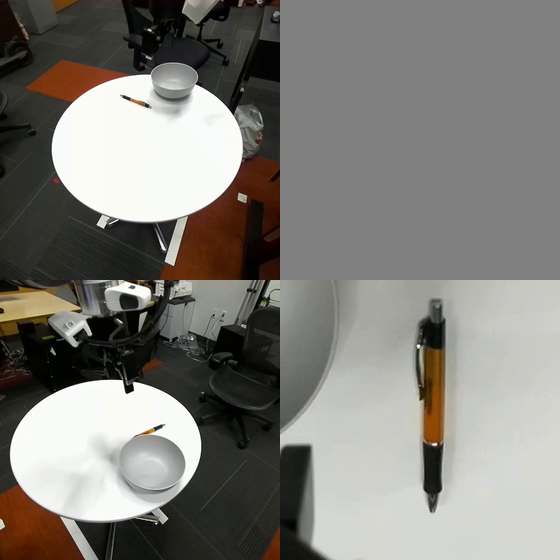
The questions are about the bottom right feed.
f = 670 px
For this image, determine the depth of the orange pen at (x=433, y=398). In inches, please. 15.2 inches.
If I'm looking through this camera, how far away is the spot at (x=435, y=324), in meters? 0.364 meters.
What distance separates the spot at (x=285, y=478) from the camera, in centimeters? 13.6 centimeters.
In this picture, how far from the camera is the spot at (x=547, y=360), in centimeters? 38.4 centimeters.
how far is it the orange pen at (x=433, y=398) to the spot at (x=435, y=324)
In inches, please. 1.8 inches.
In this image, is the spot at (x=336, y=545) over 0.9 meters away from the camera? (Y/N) N.
